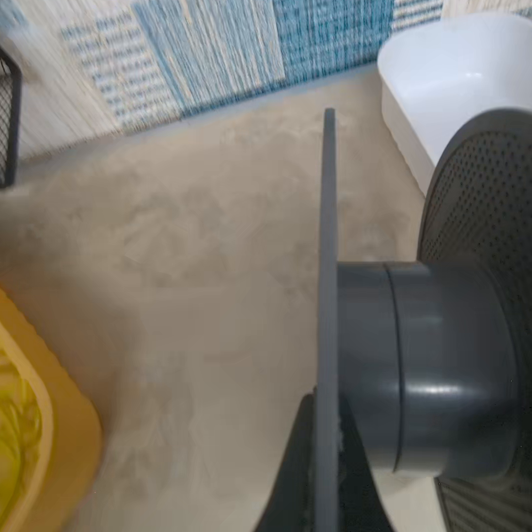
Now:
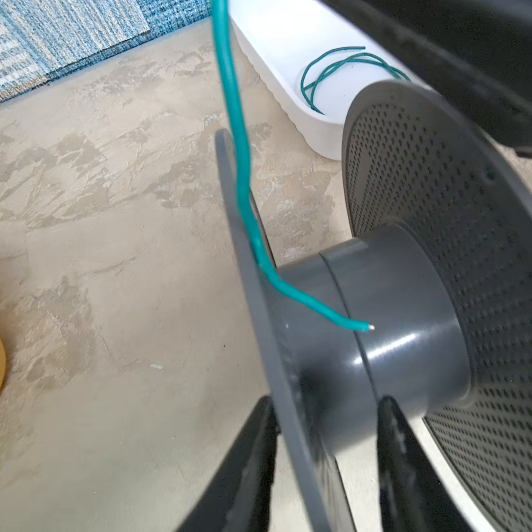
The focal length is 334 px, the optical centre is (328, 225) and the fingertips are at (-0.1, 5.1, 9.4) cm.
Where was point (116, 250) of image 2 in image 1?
[227, 335]
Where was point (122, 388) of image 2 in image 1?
[212, 523]
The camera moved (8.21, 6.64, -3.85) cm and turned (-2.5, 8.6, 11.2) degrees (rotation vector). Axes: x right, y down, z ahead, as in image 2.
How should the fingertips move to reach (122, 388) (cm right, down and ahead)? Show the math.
In image 1: (212, 523)
Lens distortion: small
Without the rotation = (212, 523) rotated by (2.5, -8.6, -11.2) degrees = (220, 534)
Parallax in y = 534 - 388 = 146 px
Pixels from centre = 534 - 225 = 309 px
Depth = (focal length × move down - pixels from centre × move ahead) / parallax = (334 × 6.64 - 309 × (-3.85)) / 146 = (2217.76 - (-1189.65)) / 146 = 3407.41 / 146 = 23.3 cm
Right of the camera ≈ -14.2 cm
Down from the camera ≈ 10.7 cm
Offset = (right, down, depth) - fingertips = (-14.2, 10.7, 23.3) - (-0.1, 5.1, 9.4) = (-14.1, 5.6, 13.9) cm
Between the fingers? no
